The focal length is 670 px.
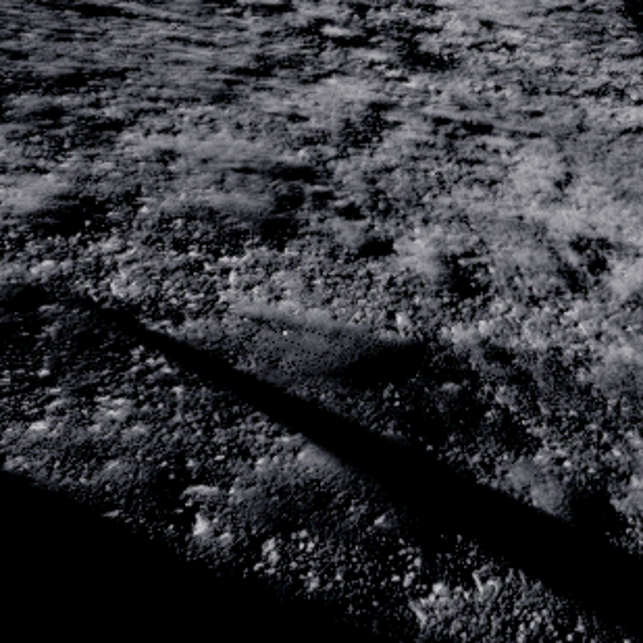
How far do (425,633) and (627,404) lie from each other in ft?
13.2

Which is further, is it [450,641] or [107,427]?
[107,427]

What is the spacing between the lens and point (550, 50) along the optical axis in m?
21.8

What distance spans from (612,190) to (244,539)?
12533 mm

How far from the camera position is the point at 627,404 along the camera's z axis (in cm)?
606

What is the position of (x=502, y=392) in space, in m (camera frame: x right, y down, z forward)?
(1.53, 0.61, 5.55)

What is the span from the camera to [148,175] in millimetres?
7370

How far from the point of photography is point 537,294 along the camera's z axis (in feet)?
26.2

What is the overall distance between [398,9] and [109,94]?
14012mm

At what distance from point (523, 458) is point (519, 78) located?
16538mm

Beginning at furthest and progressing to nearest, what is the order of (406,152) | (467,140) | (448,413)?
(467,140) > (406,152) > (448,413)

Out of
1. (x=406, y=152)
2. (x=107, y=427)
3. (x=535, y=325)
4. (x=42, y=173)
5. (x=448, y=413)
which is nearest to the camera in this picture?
(x=107, y=427)

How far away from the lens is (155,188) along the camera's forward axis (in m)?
7.13

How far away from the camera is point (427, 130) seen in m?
12.7

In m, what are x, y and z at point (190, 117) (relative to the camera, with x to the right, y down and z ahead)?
(-1.77, -2.75, 9.33)

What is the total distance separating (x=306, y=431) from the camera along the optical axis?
4.17 meters

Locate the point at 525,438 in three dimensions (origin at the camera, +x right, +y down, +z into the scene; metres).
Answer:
(1.53, 0.88, 4.89)

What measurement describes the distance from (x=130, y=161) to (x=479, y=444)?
200 inches

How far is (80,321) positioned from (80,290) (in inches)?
19.6

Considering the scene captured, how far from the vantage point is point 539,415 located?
5333 mm

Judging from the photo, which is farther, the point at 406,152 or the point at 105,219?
the point at 406,152

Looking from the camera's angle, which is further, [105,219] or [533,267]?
[533,267]

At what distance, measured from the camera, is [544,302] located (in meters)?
7.83
